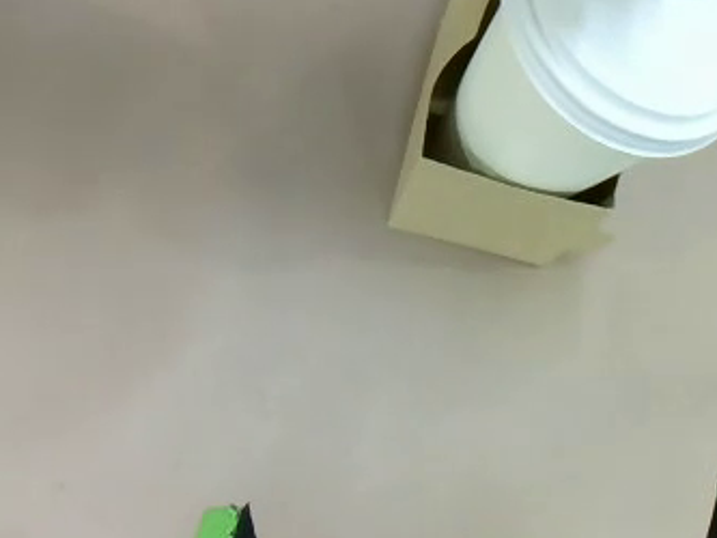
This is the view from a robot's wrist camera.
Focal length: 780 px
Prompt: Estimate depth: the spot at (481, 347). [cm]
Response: Maybe 37.6 cm.

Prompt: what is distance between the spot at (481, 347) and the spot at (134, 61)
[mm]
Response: My estimate is 235 mm.

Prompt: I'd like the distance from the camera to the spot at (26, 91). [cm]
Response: Looks like 38.7 cm.

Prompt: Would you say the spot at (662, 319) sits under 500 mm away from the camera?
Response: Yes

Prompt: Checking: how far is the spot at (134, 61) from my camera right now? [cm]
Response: I'd estimate 39.7 cm.

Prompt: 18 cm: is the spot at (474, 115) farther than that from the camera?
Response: Yes

